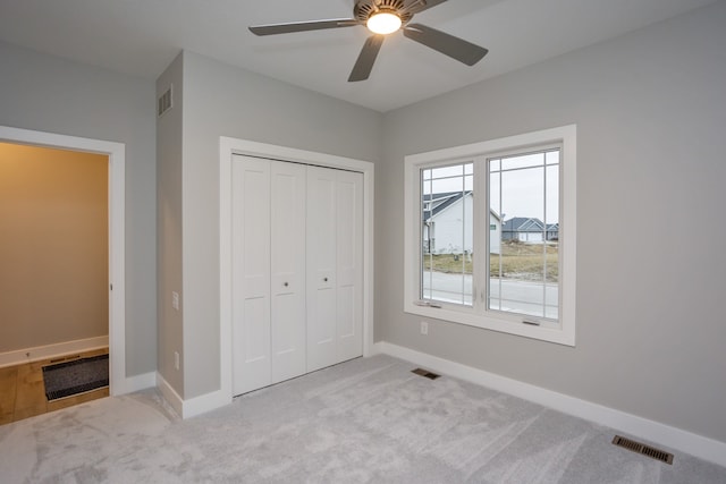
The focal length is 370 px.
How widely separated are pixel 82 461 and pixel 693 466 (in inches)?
144

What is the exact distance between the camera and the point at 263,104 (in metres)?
3.21

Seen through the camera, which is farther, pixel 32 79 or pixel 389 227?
pixel 389 227

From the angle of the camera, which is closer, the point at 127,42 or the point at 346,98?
the point at 127,42

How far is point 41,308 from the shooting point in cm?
407

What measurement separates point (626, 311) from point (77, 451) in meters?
3.75

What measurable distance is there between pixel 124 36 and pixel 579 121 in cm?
336

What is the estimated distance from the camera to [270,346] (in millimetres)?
3340

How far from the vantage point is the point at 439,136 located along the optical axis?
366 centimetres

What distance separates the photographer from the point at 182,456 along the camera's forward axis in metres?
2.28

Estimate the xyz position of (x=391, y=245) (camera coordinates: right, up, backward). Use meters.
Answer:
(0.33, -0.04, -4.15)

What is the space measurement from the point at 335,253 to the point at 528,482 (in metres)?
2.49

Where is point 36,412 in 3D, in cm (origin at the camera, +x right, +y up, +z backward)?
(-254, -133, -286)

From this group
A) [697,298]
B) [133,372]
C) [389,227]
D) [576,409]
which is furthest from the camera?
[389,227]

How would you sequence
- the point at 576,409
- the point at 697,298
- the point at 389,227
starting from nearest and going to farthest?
1. the point at 697,298
2. the point at 576,409
3. the point at 389,227

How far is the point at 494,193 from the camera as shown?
3357 mm

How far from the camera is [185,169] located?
9.18 feet

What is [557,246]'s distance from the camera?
2.96 metres

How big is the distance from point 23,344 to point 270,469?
11.9ft

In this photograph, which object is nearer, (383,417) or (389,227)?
(383,417)

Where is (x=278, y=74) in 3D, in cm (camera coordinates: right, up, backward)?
(-73, 146, -319)

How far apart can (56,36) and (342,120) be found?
2.30 meters

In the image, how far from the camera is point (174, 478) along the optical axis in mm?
2064
